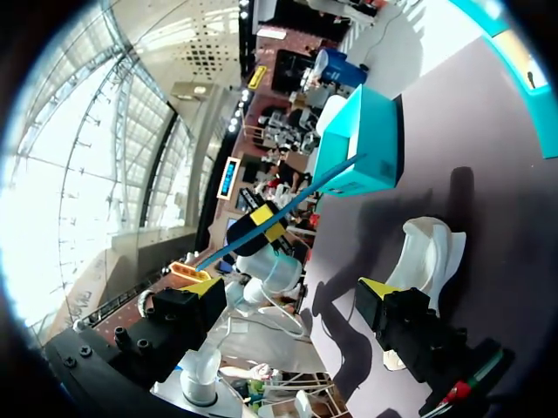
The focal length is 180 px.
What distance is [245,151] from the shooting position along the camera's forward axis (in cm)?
691.4

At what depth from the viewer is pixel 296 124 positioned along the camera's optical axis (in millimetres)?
3610

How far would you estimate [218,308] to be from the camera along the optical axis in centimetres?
9.2

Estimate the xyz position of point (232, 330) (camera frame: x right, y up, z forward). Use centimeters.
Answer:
(-34.1, -67.3, 87.1)

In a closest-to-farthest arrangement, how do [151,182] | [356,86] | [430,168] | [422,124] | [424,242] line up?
1. [424,242]
2. [430,168]
3. [422,124]
4. [356,86]
5. [151,182]

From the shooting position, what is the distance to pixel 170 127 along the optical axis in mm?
4864

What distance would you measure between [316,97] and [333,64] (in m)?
1.148

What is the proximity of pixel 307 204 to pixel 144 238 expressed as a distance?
5.176m

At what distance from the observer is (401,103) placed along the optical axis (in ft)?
1.394

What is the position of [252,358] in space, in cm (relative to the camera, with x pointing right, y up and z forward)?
(-21.5, -79.7, 76.9)

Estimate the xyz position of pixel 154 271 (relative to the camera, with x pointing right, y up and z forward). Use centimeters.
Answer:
(-453.3, -189.5, 465.5)

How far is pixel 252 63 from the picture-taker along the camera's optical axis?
15.788 ft

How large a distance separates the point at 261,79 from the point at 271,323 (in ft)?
21.007

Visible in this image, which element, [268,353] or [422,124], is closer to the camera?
[422,124]

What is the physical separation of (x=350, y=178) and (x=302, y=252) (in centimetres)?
218.8

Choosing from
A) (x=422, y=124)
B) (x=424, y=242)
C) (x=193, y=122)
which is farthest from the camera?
(x=193, y=122)

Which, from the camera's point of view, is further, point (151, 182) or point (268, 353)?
point (151, 182)

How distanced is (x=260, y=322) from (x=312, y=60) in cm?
691.8

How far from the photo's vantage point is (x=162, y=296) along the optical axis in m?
0.062

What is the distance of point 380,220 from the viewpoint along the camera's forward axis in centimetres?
47.8

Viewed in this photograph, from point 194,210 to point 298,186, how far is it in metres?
5.447

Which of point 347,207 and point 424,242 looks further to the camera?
point 347,207

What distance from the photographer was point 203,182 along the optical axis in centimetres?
674.9
